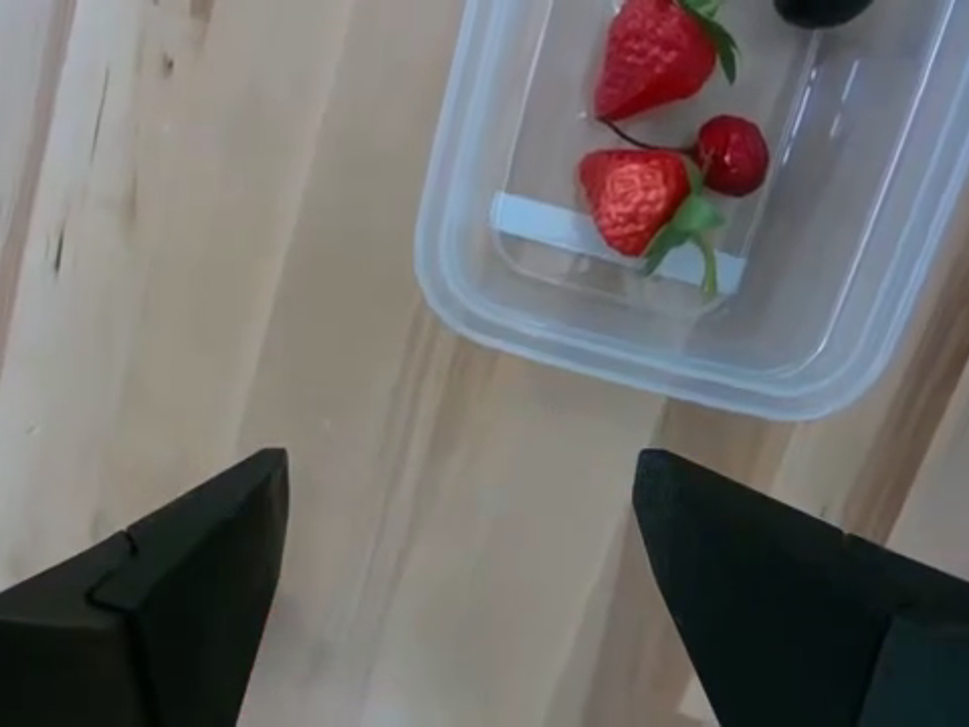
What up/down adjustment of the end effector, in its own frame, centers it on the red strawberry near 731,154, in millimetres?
up by 50mm

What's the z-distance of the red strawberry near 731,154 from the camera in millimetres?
approx. 191mm

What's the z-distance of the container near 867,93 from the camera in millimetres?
approx. 201mm

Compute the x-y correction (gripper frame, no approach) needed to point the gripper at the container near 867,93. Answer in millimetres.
right by 129mm / up by 67mm

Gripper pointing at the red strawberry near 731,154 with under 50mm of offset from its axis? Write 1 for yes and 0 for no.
0

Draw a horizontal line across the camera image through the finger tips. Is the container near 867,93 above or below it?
above

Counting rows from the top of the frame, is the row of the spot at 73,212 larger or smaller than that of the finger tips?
smaller

